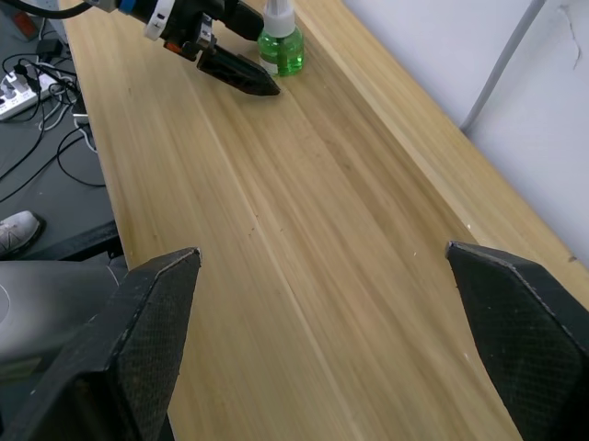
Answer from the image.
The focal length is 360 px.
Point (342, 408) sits 208 mm from the camera.
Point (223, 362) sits 221 mm from the camera.
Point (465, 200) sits 270 mm from the camera.
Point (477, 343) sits 89 mm from the camera.
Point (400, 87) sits 328 mm from the camera.
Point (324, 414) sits 207 mm from the camera.
